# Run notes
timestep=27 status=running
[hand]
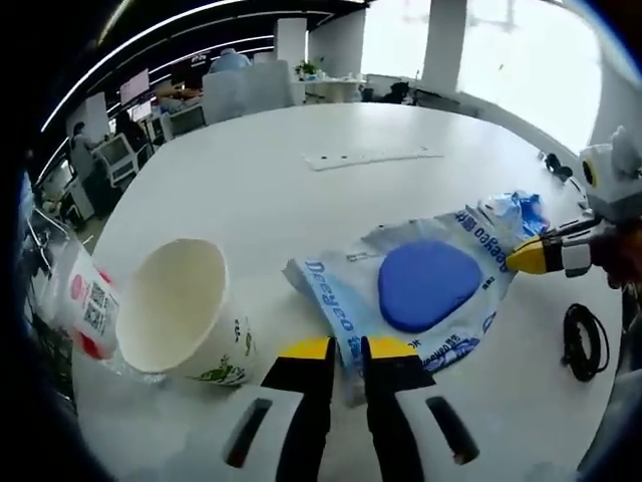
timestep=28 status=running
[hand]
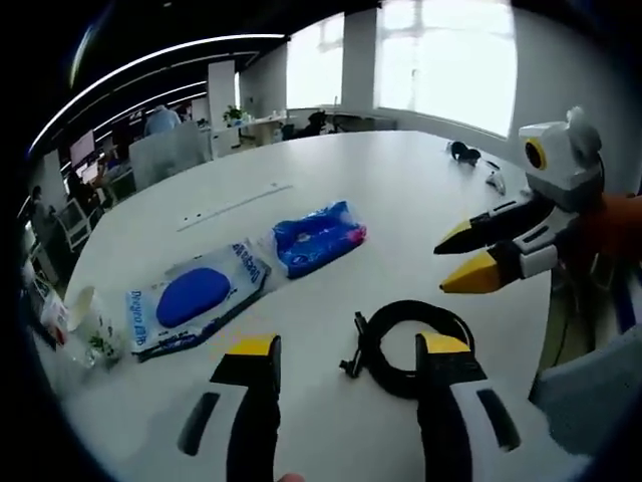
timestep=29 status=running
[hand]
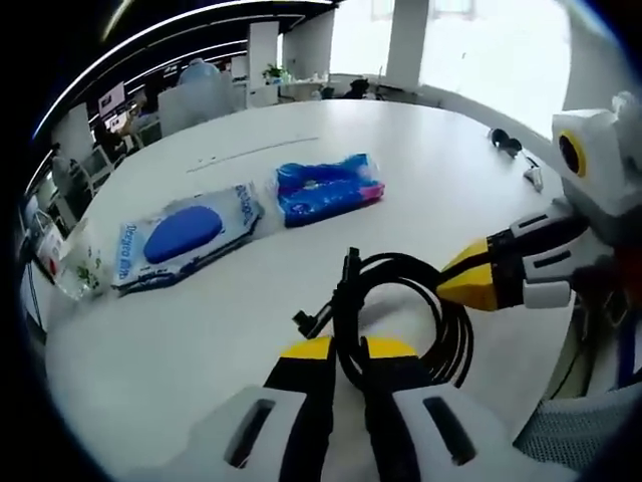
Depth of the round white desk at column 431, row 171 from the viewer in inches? 14.0 inches
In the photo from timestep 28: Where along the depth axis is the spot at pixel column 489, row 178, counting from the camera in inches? 23.5 inches
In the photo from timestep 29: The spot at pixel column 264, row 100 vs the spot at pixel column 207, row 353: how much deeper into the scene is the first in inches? 83.7 inches
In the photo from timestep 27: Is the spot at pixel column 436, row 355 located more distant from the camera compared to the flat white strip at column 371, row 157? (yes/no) no
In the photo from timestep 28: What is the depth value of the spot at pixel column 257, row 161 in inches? 27.3 inches
